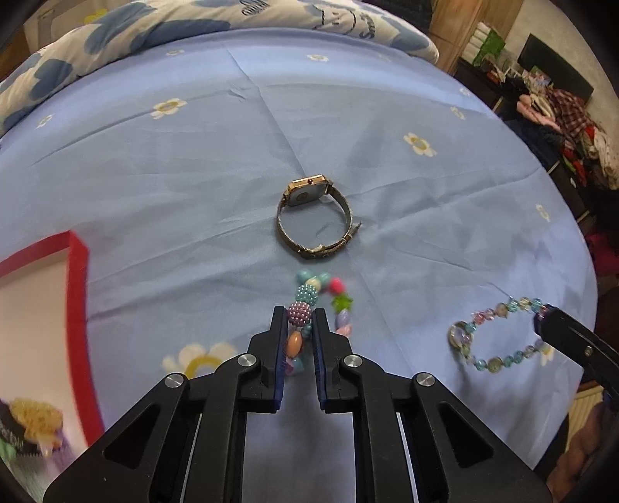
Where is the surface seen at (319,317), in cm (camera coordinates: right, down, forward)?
(1.0, 2.9, 10.8)

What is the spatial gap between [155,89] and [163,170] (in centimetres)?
21.1

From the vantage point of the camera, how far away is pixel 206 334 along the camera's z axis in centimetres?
12.6

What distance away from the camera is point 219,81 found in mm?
266

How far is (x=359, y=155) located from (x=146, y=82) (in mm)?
370

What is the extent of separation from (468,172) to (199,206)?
1.118 ft

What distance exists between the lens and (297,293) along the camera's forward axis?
143 mm

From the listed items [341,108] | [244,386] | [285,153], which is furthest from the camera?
[341,108]

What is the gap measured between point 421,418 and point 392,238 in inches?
5.87

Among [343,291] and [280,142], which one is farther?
[280,142]

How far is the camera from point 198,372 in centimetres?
11.4

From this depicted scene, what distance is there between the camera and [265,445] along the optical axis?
0.099 m

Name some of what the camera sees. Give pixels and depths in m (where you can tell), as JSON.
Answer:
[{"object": "chunky bead bracelet", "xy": [299, 313]}, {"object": "wristwatch", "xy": [315, 217], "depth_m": 0.180}, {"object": "padded cloud-print quilt", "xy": [116, 39]}, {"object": "bed", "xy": [194, 163], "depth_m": 0.185}, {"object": "red-rimmed box", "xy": [77, 294]}]

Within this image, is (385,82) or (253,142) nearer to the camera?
(253,142)

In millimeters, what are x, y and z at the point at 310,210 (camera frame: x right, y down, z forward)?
(9, -34, 182)

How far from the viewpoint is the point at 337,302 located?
147 mm

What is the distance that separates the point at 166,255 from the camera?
144 mm

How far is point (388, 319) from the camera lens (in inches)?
5.78
